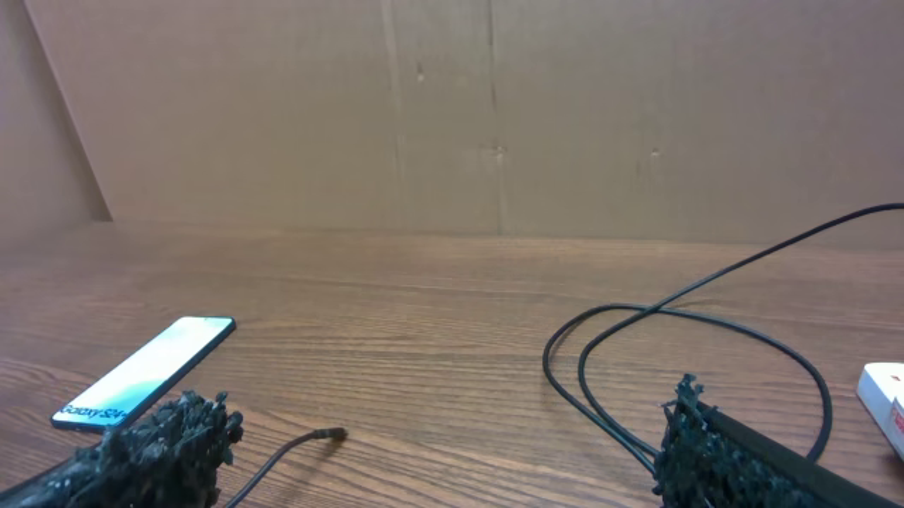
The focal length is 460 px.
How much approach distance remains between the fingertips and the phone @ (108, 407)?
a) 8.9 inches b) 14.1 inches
a)
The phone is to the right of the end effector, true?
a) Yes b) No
b)
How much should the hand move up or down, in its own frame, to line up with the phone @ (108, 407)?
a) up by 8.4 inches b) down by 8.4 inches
b)
